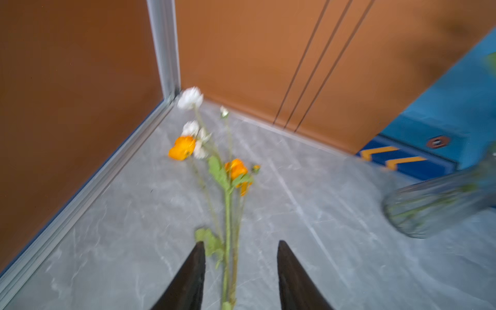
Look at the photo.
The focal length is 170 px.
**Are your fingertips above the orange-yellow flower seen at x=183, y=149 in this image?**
no

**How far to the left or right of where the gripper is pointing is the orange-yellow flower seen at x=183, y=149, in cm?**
left by 12.9

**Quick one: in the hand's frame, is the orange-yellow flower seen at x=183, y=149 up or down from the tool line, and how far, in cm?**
down by 7.7

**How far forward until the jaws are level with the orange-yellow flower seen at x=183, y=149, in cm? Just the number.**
27.8

